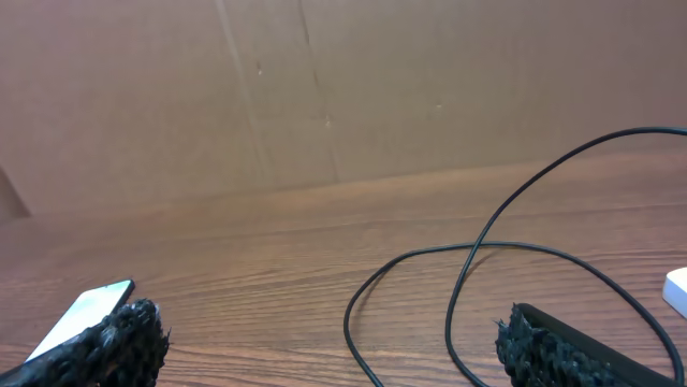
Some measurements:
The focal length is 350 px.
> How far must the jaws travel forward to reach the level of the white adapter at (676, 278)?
Roughly 15.6 cm ahead of the tips.
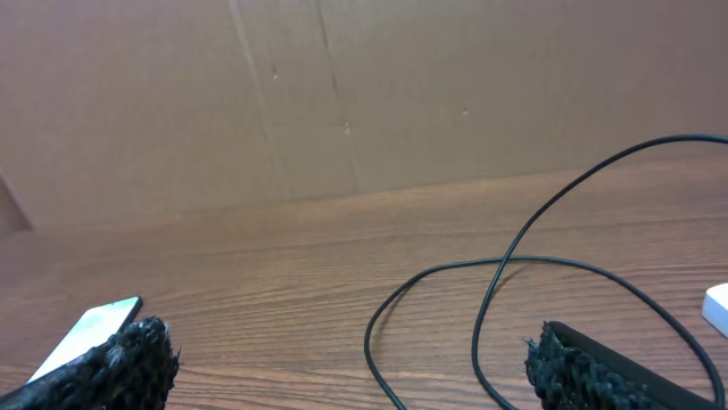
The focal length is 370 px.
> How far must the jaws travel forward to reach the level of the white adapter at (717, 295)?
Roughly 15.6 cm ahead of the tips.
